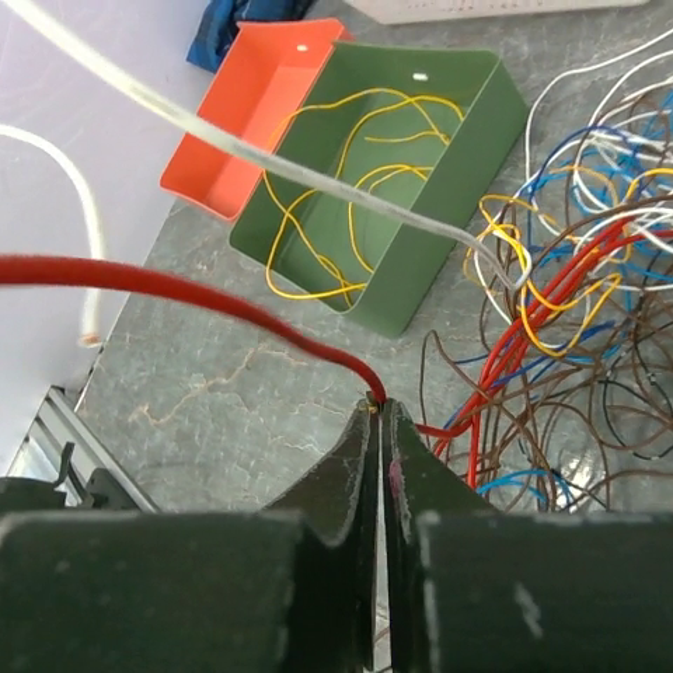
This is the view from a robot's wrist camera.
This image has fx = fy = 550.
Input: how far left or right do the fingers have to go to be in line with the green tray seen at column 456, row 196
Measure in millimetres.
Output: Right 49 mm
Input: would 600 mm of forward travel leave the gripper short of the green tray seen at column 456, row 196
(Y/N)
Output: N
